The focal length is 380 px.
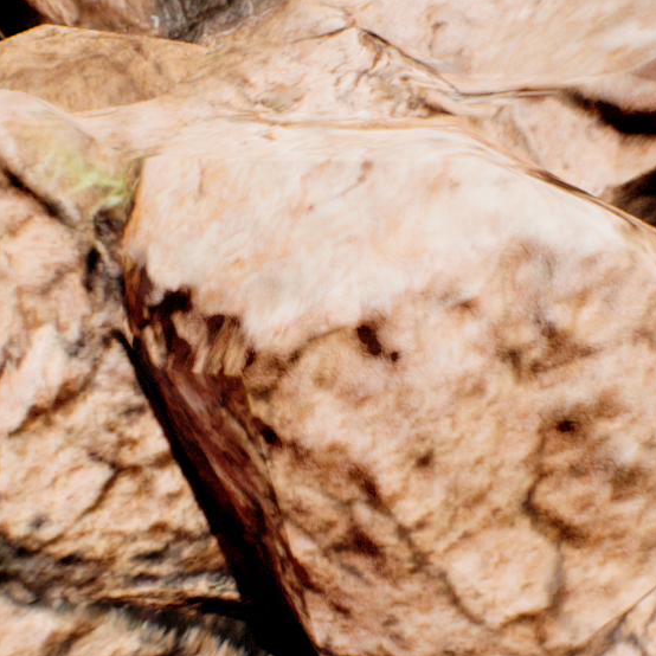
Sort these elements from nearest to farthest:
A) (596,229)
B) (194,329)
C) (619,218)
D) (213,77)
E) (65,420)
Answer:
(596,229) < (619,218) < (194,329) < (65,420) < (213,77)

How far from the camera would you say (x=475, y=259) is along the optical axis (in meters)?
3.10

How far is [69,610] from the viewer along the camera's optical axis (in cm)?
529

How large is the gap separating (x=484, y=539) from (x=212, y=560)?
181 inches

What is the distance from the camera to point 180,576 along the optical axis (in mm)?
5860

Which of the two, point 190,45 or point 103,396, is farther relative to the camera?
point 190,45

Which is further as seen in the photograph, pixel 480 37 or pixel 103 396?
pixel 480 37

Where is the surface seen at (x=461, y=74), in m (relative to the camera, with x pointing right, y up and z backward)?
(2.18, 4.16, -6.42)

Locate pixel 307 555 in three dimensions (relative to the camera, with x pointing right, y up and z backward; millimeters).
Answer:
(-222, -2415, -3922)

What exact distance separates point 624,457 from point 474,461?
1285 mm

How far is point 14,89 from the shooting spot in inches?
303

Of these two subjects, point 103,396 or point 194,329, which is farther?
point 103,396

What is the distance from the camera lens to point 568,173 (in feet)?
16.4

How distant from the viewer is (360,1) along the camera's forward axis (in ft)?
24.7

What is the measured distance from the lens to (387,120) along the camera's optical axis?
5.35 meters

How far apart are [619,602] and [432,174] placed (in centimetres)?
438

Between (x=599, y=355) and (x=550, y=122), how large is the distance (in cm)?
336

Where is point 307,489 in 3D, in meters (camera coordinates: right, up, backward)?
(-0.20, -1.56, -3.58)

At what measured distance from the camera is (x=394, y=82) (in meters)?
5.83

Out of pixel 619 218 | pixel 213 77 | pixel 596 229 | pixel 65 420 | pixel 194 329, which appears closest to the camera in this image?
pixel 596 229

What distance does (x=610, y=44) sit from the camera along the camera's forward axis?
16.6 ft

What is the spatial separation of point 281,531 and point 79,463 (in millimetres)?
3109

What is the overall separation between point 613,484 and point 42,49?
1208 centimetres
